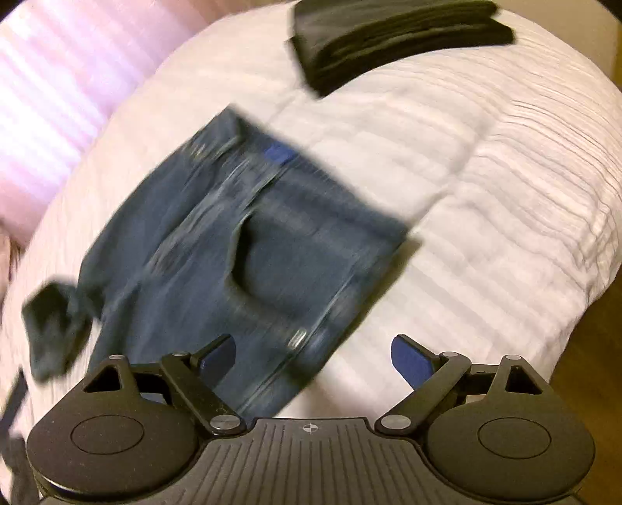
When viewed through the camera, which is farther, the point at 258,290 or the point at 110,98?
the point at 110,98

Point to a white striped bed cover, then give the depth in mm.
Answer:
(486, 163), 214 mm

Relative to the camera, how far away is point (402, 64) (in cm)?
31.1

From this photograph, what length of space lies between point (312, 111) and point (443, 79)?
0.18m

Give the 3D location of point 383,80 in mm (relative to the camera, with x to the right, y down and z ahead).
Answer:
(102, -249, 315)

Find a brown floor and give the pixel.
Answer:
(591, 350)

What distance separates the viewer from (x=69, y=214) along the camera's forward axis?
69.1 centimetres

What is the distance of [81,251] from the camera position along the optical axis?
0.52 metres

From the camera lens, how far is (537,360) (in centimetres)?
14.3

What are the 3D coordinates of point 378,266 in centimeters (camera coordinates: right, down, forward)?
(5.4, -0.2, 21.2)

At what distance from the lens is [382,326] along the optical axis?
8.05 inches

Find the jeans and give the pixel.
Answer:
[252, 248]

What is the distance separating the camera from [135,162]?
0.55m

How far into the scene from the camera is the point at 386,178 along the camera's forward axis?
25.3 centimetres

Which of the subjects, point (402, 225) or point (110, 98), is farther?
point (110, 98)

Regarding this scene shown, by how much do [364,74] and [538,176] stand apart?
10.77 inches

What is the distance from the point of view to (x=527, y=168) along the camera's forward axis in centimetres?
19.3

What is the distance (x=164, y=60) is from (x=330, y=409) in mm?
1843

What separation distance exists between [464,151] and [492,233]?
0.09 meters

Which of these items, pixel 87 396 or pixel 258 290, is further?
pixel 258 290
